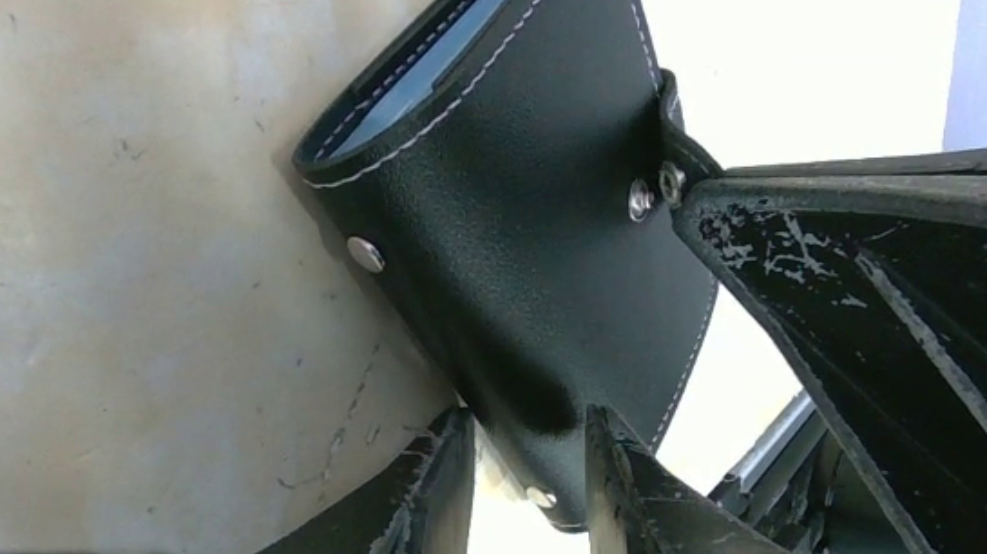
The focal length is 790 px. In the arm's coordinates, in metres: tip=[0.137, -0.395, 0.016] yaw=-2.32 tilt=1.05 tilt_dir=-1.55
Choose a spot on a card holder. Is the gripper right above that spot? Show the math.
Card holder: pixel (522, 212)
Where the gripper would land: (521, 421)
Offset right in the picture ≈ -0.007 m
Offset up in the picture ≈ 0.040 m
Picture right, in the arm's axes = (cos(yaw), sin(yaw)) = (cos(-2.32), sin(-2.32)) = (-0.681, -0.732)
Picture up, in the arm's axes = (-sin(yaw), cos(yaw)) = (0.732, -0.681)
Move = offset right · picture right + offset up · picture up = -0.007 · (-0.681, -0.732) + 0.040 · (0.732, -0.681) = (0.034, -0.022) m
New position = tip + move = (0.137, -0.395) + (0.034, -0.022) = (0.171, -0.417) m
Length of the move = √(0.034² + (-0.022)²) = 0.040 m
Lined up (within 0.02 m)? 0.040 ≥ 0.02, so no
